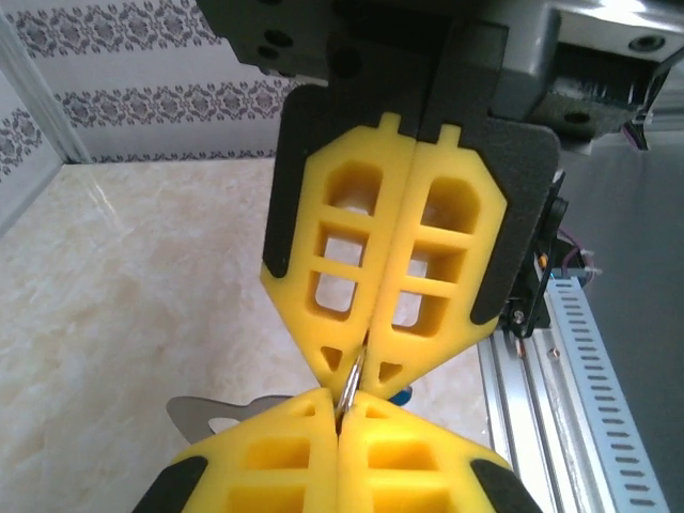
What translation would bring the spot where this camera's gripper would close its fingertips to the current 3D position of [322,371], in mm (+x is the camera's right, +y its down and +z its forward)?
(-4, -9, 2)

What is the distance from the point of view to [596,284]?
490mm

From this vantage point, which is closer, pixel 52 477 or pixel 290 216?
pixel 290 216

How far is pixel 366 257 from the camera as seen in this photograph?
8.8 cm

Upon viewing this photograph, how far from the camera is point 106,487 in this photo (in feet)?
1.273

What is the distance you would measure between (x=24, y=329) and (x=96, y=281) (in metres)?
0.100

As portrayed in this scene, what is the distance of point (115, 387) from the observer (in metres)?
0.459

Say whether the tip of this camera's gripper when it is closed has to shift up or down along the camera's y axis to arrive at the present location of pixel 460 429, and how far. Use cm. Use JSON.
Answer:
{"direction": "down", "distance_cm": 12.5}

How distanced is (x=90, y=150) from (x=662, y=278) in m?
0.990

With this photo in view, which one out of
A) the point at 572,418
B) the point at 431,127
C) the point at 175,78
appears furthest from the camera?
the point at 175,78

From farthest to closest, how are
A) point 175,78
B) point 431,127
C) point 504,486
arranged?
1. point 175,78
2. point 431,127
3. point 504,486

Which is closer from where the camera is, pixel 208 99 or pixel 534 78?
pixel 534 78

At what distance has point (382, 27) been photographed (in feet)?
0.263

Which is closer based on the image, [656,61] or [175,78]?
[656,61]

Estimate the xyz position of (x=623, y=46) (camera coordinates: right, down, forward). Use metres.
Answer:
(0.059, -0.043, 0.085)

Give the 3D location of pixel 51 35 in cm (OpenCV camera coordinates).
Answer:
(-46.9, -37.1, 68.9)

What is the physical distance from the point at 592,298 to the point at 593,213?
0.153m

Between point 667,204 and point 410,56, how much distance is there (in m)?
0.656

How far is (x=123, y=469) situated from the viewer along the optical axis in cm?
39.8

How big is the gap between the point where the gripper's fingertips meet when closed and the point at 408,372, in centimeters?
1.8

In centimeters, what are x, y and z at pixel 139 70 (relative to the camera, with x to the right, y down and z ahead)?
(-33.7, -32.7, 71.8)

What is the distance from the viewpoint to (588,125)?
10.5cm

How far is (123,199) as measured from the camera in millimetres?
699

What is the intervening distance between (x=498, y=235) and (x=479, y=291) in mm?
12

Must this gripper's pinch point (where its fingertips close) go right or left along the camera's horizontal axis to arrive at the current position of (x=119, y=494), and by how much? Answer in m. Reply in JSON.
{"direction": "left", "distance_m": 0.200}

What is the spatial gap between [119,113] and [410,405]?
737mm

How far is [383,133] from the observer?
0.266 ft
